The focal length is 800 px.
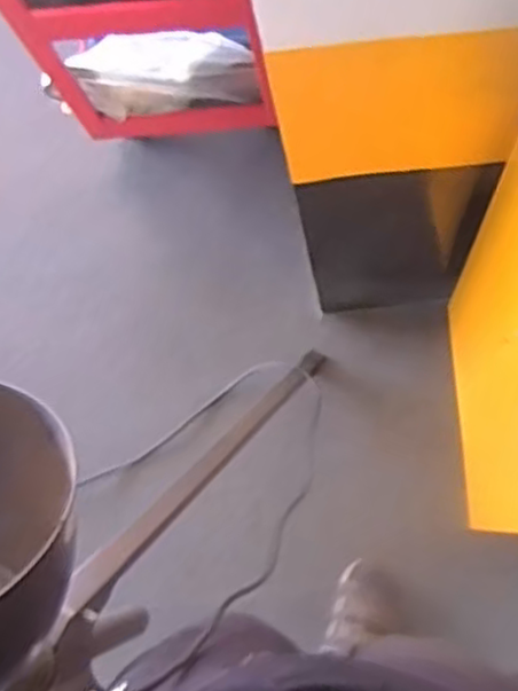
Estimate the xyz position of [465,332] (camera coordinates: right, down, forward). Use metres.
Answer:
(0.317, -0.020, 1.188)

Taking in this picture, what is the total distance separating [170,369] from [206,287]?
0.518ft

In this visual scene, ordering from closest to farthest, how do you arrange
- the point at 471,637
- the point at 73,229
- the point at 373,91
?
the point at 373,91 < the point at 471,637 < the point at 73,229

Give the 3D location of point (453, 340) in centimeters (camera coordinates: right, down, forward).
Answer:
(31.2, -0.8, 124.7)

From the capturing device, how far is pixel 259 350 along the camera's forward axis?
1.38 m

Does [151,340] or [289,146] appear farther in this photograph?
[151,340]

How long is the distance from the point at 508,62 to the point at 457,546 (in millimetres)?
889

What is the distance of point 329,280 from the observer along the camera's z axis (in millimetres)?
1248

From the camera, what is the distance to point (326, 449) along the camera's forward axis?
1343mm

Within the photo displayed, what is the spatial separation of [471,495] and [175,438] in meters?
0.50

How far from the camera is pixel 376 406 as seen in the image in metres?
1.35

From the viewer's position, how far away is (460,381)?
48.53 inches

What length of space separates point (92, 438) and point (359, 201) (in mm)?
612

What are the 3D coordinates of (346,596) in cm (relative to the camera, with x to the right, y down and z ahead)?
(14.6, 40.7, 130.6)

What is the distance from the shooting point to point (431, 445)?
52.46 inches

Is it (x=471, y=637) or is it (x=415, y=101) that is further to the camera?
(x=471, y=637)

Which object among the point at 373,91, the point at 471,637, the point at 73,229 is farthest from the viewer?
the point at 73,229

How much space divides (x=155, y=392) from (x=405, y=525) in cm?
48.8

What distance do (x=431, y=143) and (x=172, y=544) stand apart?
0.79 meters

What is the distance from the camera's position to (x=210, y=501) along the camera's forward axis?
4.300ft

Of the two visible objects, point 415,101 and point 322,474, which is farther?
point 322,474

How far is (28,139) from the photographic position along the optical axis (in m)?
1.52

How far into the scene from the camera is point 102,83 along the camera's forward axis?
127.1 centimetres
